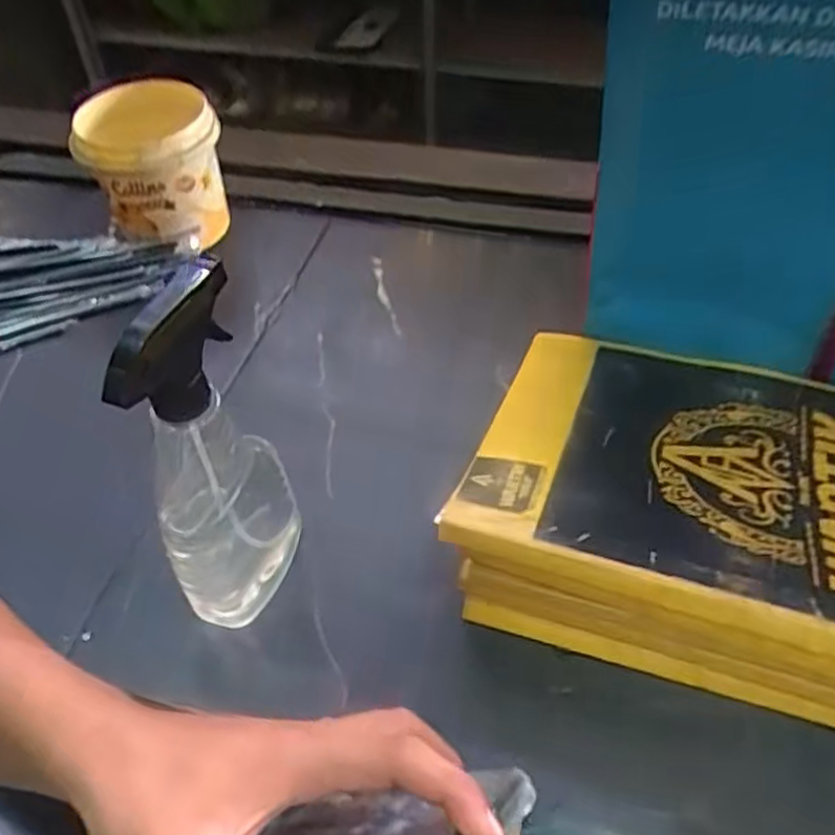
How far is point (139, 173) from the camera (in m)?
0.688
